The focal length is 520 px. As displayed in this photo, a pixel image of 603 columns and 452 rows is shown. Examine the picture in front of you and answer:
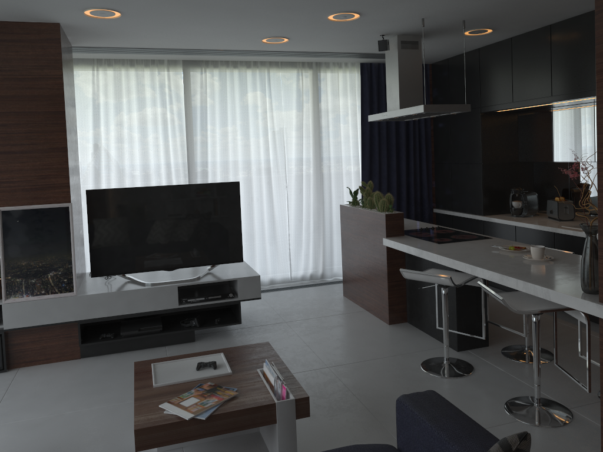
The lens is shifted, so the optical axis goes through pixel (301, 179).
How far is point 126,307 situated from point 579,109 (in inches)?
173

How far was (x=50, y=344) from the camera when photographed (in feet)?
12.9

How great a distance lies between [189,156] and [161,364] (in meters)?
3.02

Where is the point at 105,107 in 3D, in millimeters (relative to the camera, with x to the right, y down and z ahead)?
(-2028, -742, 5388)

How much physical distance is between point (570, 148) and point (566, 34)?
1.17 meters

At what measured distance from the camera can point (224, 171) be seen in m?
5.73

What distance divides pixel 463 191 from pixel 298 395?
397 centimetres

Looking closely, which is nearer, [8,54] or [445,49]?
[8,54]

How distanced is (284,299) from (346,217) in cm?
108

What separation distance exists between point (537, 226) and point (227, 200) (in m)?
2.85

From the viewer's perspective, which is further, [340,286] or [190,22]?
[340,286]

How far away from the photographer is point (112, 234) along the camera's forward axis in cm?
418

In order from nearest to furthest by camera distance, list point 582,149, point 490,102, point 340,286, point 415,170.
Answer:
1. point 582,149
2. point 490,102
3. point 340,286
4. point 415,170

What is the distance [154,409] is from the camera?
242 cm

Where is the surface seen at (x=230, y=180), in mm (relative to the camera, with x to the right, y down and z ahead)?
(-794, 15, 5817)

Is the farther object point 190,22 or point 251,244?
point 251,244

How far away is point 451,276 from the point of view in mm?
3493

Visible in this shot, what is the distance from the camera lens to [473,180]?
18.8 ft

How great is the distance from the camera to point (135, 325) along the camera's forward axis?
13.6 feet

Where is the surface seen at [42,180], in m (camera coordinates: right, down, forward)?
(-1.93, 0.01, 3.87)

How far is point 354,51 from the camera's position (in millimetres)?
5431

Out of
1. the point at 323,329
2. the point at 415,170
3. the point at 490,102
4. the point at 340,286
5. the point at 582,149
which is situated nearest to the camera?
the point at 323,329

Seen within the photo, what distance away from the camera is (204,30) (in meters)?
4.28
